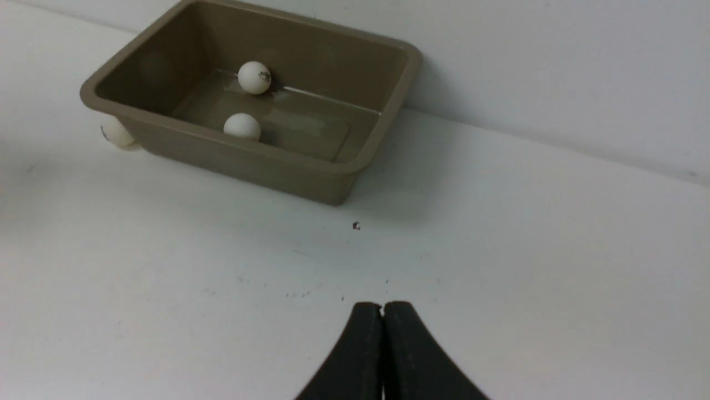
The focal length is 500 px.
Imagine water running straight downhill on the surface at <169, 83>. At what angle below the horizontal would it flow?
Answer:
79°
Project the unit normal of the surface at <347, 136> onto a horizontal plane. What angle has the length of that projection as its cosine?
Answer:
90°
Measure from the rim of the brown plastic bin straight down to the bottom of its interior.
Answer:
89 mm
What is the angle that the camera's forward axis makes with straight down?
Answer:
40°
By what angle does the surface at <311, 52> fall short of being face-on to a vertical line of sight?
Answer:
85°
